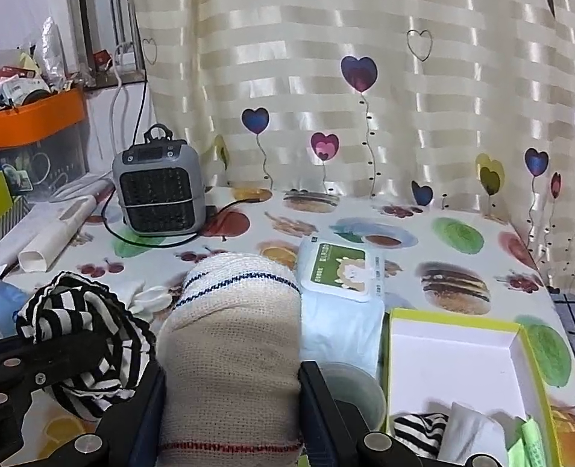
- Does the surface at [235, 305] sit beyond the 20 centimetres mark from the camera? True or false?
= False
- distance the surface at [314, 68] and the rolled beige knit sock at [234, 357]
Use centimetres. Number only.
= 58.1
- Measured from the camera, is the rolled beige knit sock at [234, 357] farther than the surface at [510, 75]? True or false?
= False
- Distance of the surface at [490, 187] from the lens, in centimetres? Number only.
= 61.9
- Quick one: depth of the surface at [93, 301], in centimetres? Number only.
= 15.5
